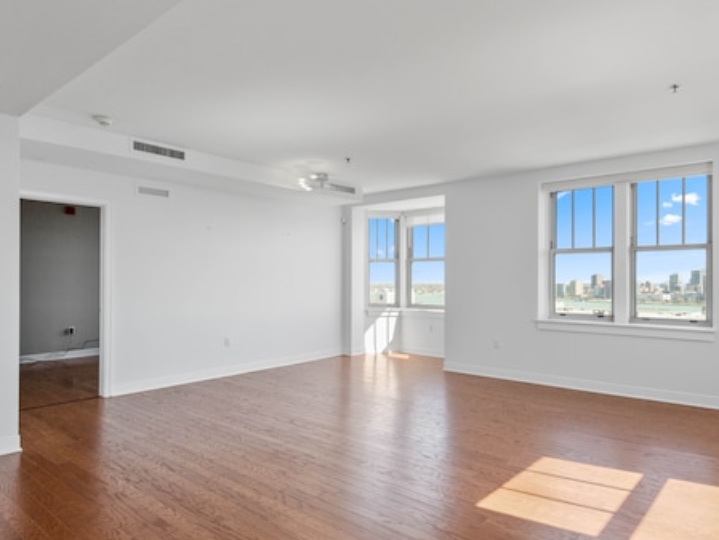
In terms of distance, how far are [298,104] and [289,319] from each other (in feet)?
13.6

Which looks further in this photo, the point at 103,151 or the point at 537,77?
the point at 103,151

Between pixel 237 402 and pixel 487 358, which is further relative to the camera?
pixel 487 358

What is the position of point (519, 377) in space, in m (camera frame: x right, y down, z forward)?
(2.06, 1.38, 6.17)

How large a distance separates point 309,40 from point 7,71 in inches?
68.3

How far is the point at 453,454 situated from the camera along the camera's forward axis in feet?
11.7

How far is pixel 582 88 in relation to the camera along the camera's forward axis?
11.4 ft

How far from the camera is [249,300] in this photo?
706cm

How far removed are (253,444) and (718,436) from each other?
3.77 metres

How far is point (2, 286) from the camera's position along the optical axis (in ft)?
12.8

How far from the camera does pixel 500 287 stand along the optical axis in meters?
6.41

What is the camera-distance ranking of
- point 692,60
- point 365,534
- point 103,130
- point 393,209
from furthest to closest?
point 393,209 > point 103,130 > point 692,60 > point 365,534

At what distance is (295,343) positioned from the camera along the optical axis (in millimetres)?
7708

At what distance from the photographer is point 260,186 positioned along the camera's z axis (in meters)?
6.47

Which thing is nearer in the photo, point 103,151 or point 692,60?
point 692,60

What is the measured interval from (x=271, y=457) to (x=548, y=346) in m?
3.77

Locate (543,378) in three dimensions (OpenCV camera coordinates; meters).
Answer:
(2.29, 1.35, 5.95)

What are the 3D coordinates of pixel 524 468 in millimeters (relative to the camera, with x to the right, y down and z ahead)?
(1129, 1355, 3263)

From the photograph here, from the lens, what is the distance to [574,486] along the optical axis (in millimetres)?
2955

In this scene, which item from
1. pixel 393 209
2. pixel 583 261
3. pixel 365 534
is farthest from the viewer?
pixel 393 209

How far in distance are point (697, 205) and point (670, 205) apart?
262 mm

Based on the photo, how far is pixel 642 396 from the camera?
16.8 feet

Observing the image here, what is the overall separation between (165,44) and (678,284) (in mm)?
5225
